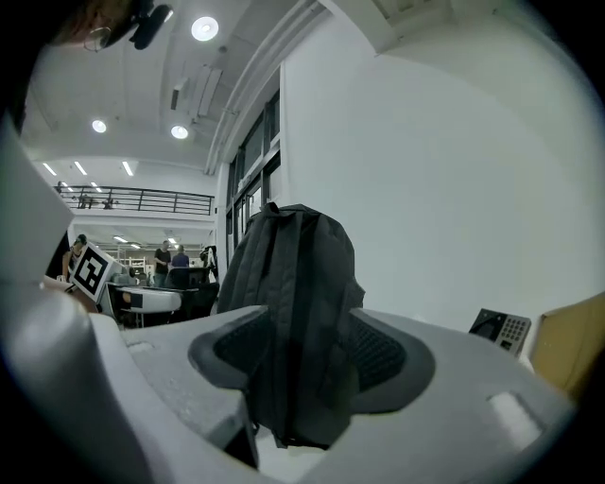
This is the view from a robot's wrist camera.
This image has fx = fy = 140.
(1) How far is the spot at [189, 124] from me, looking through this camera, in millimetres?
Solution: 3094mm
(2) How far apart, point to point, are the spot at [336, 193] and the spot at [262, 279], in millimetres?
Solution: 795mm
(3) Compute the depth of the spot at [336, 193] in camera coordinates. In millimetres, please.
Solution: 866mm
